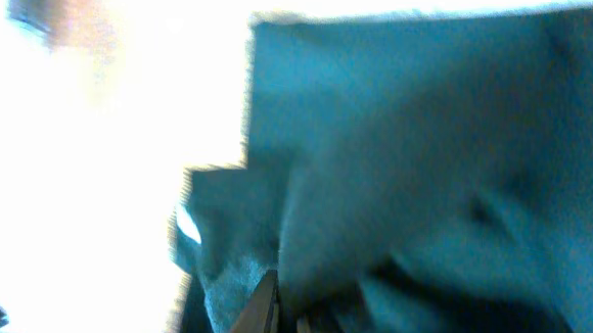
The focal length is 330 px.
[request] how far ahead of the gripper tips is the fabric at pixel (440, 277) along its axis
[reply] 6.9 centimeters
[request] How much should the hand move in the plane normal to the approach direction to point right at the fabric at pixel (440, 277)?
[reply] 8.4 centimeters right and 5.9 centimeters down
